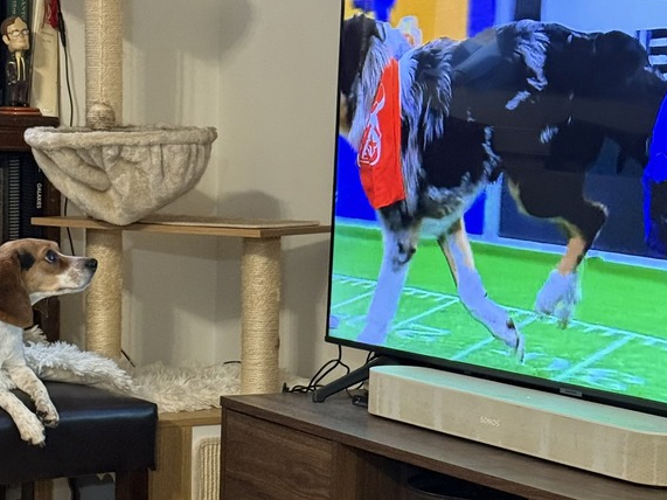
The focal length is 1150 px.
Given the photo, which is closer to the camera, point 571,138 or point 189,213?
point 571,138

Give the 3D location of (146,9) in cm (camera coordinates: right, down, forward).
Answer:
(-52, -67, 321)

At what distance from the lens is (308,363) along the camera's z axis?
308cm

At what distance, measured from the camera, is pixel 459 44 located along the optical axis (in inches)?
86.7

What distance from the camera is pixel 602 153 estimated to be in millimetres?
1959

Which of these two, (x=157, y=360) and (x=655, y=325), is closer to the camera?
(x=655, y=325)

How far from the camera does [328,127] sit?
2971mm

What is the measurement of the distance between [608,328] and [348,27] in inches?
34.1

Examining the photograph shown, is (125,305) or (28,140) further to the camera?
(125,305)

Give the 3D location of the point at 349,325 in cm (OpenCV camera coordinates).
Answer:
(3, 16, 243)

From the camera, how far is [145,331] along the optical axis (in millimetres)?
3296

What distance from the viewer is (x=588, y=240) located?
1977 mm

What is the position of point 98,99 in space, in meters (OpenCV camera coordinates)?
(-0.56, -0.36, 2.73)

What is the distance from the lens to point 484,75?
2157 mm

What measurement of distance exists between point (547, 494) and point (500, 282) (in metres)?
0.47

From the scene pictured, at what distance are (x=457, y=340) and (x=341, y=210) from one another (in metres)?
0.41

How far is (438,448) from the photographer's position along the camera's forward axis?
2.02 meters

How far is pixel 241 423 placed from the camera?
2.33 metres

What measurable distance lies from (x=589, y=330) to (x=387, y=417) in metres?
0.45

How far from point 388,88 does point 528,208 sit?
1.42 ft

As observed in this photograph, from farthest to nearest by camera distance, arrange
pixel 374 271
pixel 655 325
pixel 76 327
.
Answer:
1. pixel 76 327
2. pixel 374 271
3. pixel 655 325

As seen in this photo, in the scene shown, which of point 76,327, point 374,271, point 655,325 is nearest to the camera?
point 655,325

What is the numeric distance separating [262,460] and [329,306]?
0.38 meters
